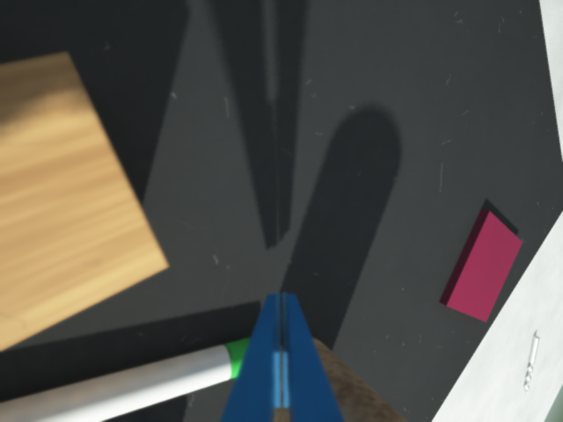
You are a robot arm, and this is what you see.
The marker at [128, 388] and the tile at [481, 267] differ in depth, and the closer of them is the marker.
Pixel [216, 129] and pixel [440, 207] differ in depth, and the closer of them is pixel [216, 129].
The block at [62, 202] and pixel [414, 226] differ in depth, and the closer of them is the block at [62, 202].
